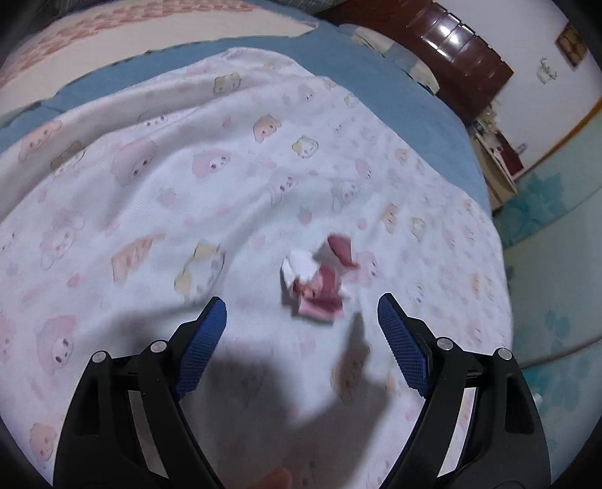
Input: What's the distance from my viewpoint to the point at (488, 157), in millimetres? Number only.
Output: 939
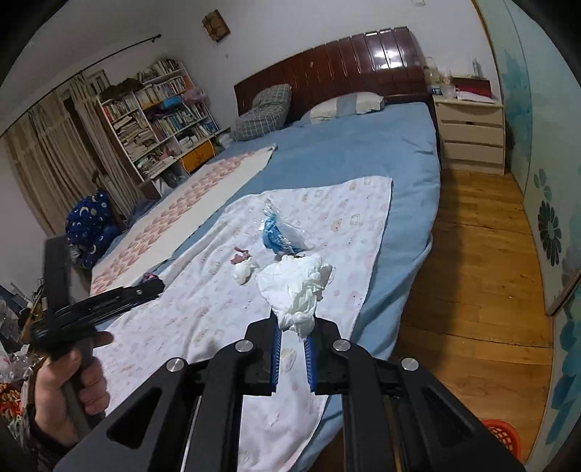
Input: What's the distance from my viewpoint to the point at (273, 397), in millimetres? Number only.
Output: 208
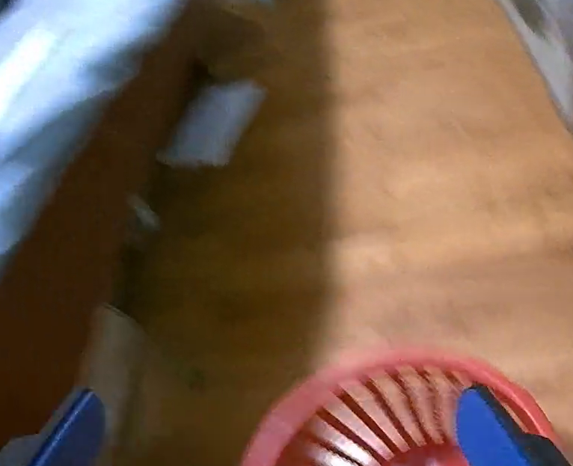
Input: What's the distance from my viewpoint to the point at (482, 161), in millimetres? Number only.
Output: 734
